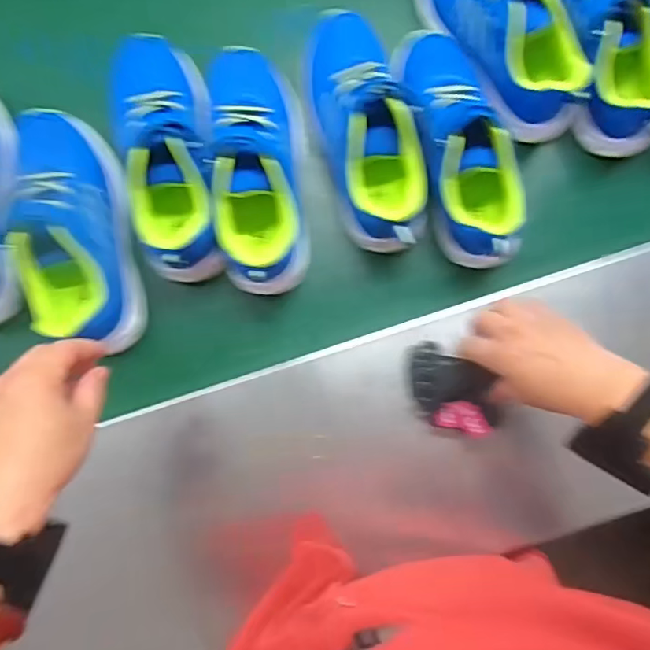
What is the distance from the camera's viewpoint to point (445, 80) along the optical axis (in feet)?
1.734

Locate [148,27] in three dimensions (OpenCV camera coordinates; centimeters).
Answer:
(-30.1, -51.0, 92.0)

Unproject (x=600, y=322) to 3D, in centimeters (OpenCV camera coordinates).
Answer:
(27.8, -0.2, 51.4)

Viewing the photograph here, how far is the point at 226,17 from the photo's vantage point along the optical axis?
94.0cm

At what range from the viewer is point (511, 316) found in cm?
42.5

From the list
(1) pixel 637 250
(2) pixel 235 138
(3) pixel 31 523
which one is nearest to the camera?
(3) pixel 31 523

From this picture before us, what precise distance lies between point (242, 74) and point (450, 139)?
0.220m

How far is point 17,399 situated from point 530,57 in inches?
21.24

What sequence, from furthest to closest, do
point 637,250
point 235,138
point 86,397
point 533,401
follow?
point 637,250, point 235,138, point 533,401, point 86,397

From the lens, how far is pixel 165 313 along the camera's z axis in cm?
54.3

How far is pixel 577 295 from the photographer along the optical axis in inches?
20.19

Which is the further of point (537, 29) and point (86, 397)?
point (537, 29)

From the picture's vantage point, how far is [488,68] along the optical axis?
0.525m

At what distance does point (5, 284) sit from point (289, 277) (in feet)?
0.924

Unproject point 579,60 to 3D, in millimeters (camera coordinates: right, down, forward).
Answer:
(247, -255, 498)

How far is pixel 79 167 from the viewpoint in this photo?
1.783 feet

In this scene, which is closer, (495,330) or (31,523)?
(31,523)

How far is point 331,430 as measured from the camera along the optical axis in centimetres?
53.0

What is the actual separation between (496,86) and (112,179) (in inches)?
15.92

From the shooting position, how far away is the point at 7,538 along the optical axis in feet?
0.928

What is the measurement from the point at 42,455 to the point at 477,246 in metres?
0.386

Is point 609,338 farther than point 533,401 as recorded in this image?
Yes

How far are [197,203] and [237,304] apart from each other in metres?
0.111
